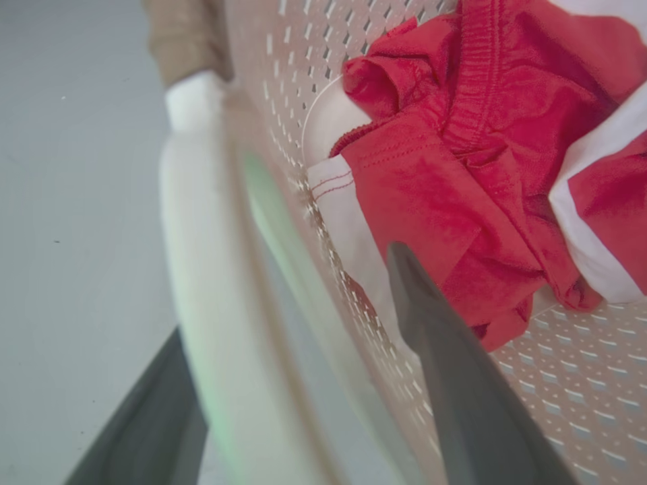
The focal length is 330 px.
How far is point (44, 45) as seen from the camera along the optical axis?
0.21 m

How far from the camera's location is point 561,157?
0.17 meters

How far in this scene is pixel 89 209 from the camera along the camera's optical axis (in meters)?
0.22

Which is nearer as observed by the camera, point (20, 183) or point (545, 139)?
point (545, 139)

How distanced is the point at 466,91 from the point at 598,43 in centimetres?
6.2

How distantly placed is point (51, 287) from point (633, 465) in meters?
0.33

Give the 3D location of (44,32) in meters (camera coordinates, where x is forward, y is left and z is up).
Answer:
(0.208, 0.186, 0.140)

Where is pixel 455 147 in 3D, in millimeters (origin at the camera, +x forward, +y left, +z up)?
(179, -73, 52)

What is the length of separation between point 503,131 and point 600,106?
4.6 cm

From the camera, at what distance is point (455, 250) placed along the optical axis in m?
0.18

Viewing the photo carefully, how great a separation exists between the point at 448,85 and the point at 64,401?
1.091 feet

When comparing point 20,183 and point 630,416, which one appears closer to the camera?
point 630,416

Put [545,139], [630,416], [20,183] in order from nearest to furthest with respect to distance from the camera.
[630,416] < [545,139] < [20,183]

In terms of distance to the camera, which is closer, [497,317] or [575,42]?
[575,42]

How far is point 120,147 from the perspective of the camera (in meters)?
0.22

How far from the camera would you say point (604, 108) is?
0.16m

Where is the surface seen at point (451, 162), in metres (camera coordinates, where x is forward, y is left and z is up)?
(0.176, -0.070, 0.044)

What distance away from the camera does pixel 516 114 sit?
0.563 feet

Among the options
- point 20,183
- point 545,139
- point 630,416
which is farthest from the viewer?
point 20,183

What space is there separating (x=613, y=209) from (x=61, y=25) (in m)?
0.35

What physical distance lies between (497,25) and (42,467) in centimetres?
41.9

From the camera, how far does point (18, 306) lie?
0.23 meters

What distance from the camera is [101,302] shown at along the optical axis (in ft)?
0.75
